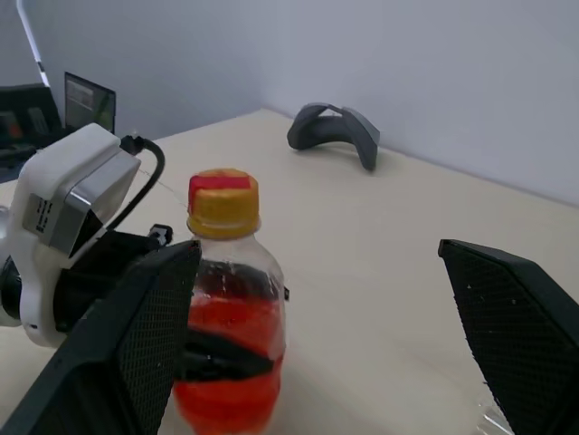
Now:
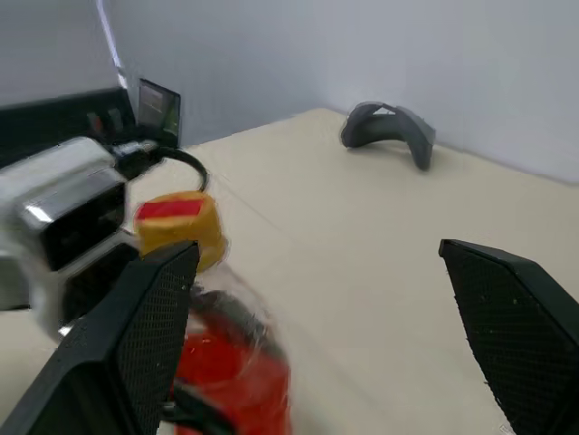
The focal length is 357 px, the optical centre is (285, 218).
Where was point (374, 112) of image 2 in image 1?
[320, 114]
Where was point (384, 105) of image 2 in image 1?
[330, 106]
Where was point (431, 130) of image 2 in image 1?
[376, 132]
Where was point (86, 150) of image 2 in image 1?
moved
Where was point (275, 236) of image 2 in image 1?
hidden
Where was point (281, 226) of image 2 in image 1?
hidden
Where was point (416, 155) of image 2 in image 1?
[363, 156]
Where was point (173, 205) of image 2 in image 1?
moved
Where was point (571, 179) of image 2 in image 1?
[499, 178]
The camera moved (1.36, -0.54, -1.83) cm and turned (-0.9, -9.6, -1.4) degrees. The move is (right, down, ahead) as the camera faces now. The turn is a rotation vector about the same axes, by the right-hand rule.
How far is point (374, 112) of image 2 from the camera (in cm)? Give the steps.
Same point in image 1: (320, 114)
Lens distortion: small
Without the rotation = (320, 114) rotated by (0.9, 9.6, 1.4) degrees = (385, 106)
Disparity in x = 385 − 374 = 11 px
Pixels from centre = 385 − 285 = 100 px
Depth = (focal length × move right − pixels from centre × move ahead) / disparity = (357 × 1.36 − 100 × (-1.83)) / 11 = (485.52 − (-183)) / 11 = 668.52 / 11 = 60.8 cm
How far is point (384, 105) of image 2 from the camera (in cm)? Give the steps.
Same point in image 1: (330, 106)
Lens distortion: small
Without the rotation = (330, 106) rotated by (0.9, 9.6, 1.4) degrees = (396, 97)
Disparity in x = 396 − 384 = 12 px
Pixels from centre = 396 − 285 = 111 px
Depth = (focal length × move right − pixels from centre × move ahead) / disparity = (357 × 1.36 − 111 × (-1.83)) / 12 = (485.52 − (-203.13)) / 12 = 688.65 / 12 = 57.4 cm
